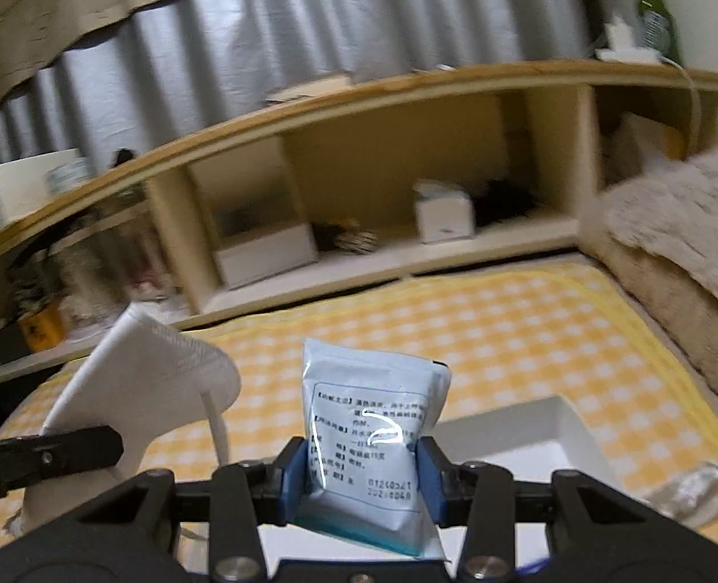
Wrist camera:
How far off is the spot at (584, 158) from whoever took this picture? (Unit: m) 0.617
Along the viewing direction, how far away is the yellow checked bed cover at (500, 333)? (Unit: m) 0.498
